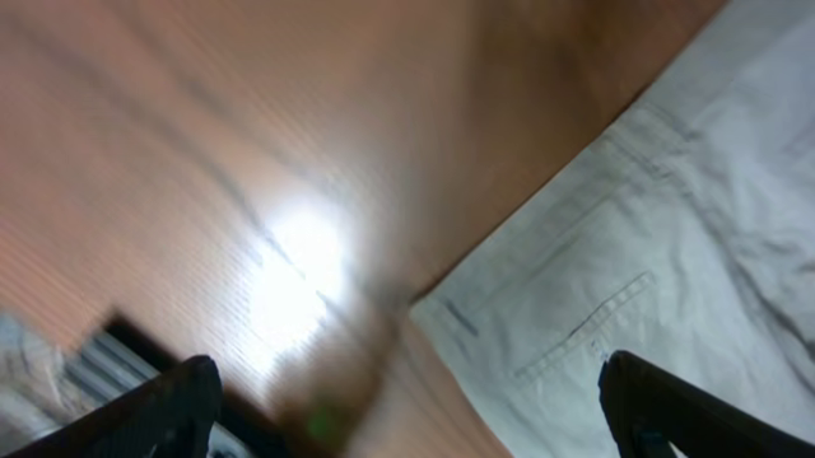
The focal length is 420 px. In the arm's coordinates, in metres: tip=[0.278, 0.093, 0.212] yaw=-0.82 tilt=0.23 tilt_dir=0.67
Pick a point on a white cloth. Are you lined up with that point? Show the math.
White cloth: pixel (650, 261)
Spot straight below the gripper: (403, 206)
Offset right in the image ≈ 0.192 m
Offset up in the image ≈ -0.041 m
Image right, in the arm's axes = (cos(yaw), sin(yaw)) = (cos(-0.82), sin(-0.82)) = (0.682, -0.731)
Image up, in the arm's axes = (-sin(yaw), cos(yaw)) = (0.731, 0.682)
Move = offset right × image right + offset up × image up = 0.192 × (0.682, -0.731) + (-0.041) × (0.731, 0.682) = (0.101, -0.168) m
Goal = tip + move = (0.278, 0.093) + (0.101, -0.168) = (0.379, -0.075) m
Length of the move = √(0.101² + (-0.168)²) = 0.196 m
Lined up (within 0.02 m)? 0.196 ≥ 0.02, so no
